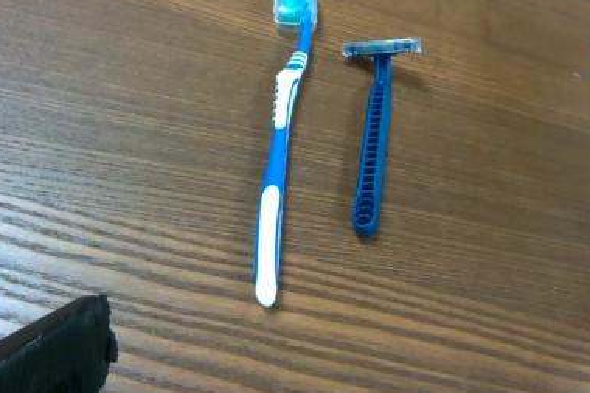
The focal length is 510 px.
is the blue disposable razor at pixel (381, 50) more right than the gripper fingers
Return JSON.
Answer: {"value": true}
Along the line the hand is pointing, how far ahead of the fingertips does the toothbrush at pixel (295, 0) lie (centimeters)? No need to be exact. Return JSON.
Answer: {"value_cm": 22}
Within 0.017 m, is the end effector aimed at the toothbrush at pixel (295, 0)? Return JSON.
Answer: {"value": false}
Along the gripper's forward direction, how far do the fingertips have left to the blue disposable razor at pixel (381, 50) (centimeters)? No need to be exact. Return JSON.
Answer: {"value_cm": 20}
